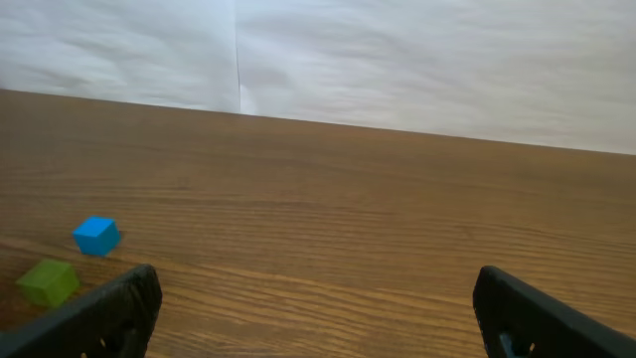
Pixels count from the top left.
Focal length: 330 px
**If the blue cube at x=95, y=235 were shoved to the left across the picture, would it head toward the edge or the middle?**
The edge.

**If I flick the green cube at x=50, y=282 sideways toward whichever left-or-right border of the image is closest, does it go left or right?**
Left.

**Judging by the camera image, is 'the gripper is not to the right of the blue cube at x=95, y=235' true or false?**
False.

